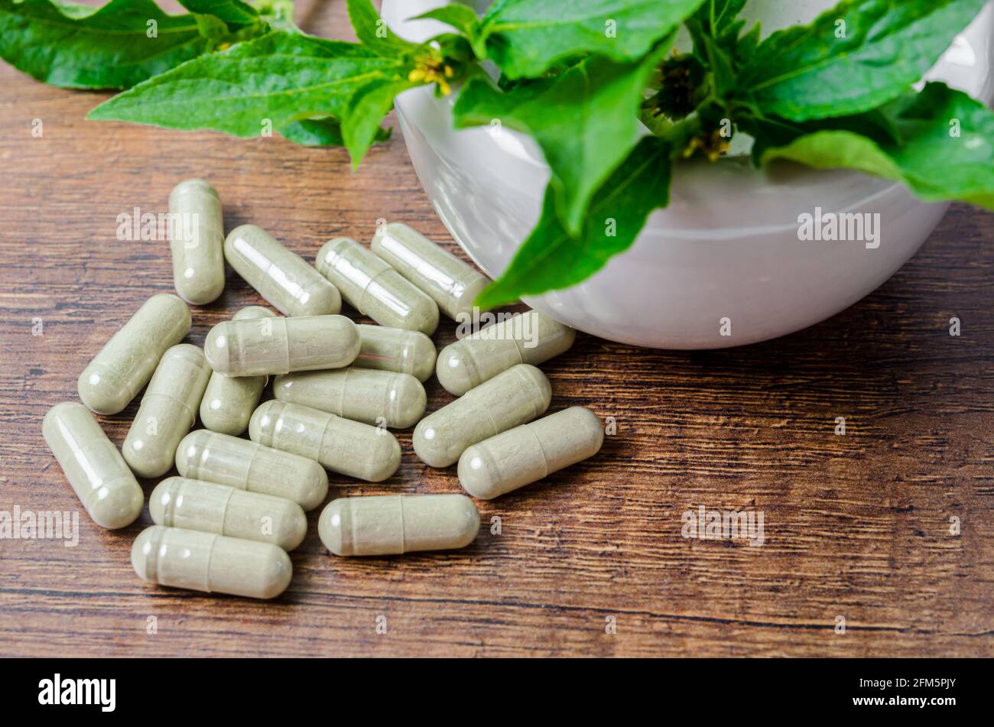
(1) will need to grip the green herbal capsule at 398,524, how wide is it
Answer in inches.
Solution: Approximately 0.3 inches
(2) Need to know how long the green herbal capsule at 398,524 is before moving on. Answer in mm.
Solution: Approximately 22 millimeters
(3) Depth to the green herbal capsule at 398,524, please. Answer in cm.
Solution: Approximately 21.8 centimeters
